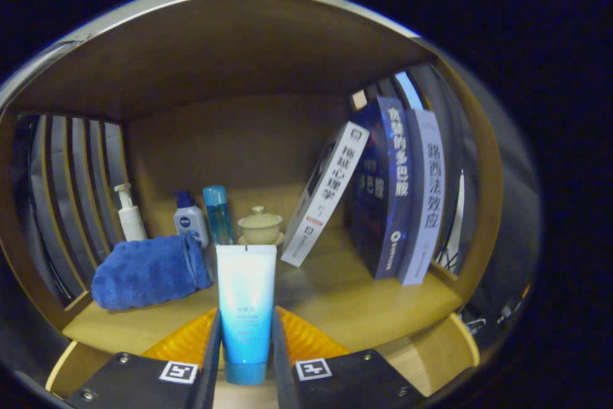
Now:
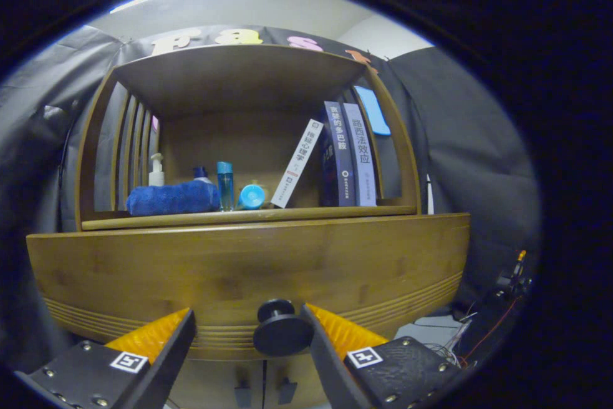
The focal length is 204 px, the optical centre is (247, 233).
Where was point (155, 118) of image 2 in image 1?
[111, 127]
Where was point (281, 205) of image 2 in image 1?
[295, 263]
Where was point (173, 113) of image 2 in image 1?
[136, 111]
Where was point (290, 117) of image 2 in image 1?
[306, 100]
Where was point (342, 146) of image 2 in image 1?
[402, 189]
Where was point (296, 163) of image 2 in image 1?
[321, 205]
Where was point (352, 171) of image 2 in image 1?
[406, 232]
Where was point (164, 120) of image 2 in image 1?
[127, 121]
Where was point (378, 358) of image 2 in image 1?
on the gripper
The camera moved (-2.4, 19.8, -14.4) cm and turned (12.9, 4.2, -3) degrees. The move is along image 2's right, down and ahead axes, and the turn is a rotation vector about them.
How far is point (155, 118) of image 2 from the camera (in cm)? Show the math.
Same point in image 1: (111, 127)
Lens distortion: too large to triangulate
Depth ~ 51.7 cm
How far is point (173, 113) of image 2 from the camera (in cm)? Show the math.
Same point in image 1: (136, 111)
Lens distortion: too large to triangulate
Depth ~ 52.3 cm
